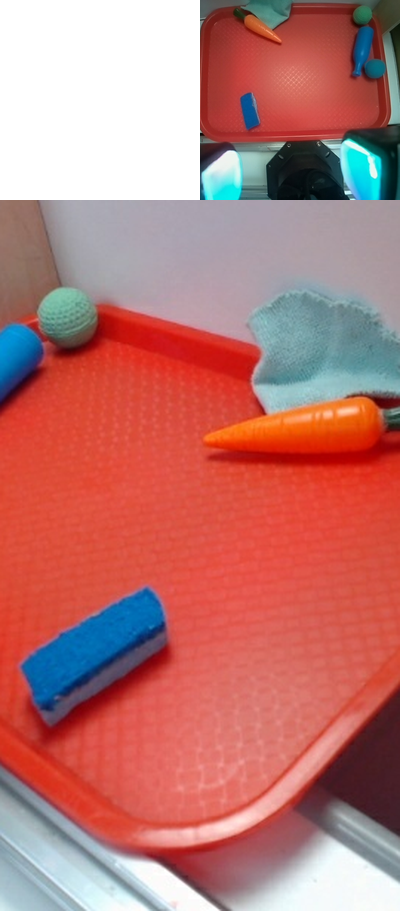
Find the distance between the surface at (251, 140) and the whole tray located at (290, 78). In centimetres, please.
14.8
What depth would a depth sensor at the camera report for the whole tray located at (290, 78)? In centimetres, please.
29.3
If I'm looking through this camera, how far away is the surface at (342, 108)? In centimetres, please.
29.5
Measure the surface at (246, 193) to the surface at (227, 99), straight line. In centimetres, please.
19.7
Estimate the distance from the camera to the surface at (283, 94). In centimetres, please.
28.8
distance camera the surface at (251, 140)
In centimetres, please.
26.3
Camera-to-surface at (301, 115) range? In centimetres, please.
28.6
